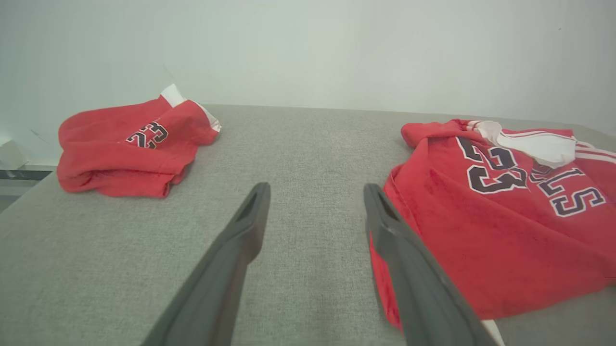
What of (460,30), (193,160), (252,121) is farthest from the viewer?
(460,30)

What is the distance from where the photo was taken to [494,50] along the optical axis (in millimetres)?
559

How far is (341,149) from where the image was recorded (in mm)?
306

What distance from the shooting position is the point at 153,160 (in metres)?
0.23

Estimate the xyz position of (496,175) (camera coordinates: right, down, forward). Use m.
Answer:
(0.224, -0.008, 0.262)

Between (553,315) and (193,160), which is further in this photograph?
(193,160)

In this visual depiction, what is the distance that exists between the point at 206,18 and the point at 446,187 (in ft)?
1.98

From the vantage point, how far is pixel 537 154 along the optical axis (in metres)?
0.28

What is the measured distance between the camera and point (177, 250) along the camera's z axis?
0.619 feet

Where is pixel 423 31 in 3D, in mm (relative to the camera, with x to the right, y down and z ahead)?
(282, -366, 538)

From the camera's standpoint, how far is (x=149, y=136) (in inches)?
9.53

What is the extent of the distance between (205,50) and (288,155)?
0.44 metres

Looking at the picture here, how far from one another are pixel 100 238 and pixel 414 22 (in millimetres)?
697

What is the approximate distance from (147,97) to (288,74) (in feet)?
1.26

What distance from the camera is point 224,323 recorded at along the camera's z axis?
2.52 inches

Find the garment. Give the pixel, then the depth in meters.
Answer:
(505,231), 0.205 meters

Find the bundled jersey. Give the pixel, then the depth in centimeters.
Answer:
[130,143], 23.1 centimeters

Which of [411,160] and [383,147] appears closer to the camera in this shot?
[411,160]

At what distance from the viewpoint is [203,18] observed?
0.51 metres
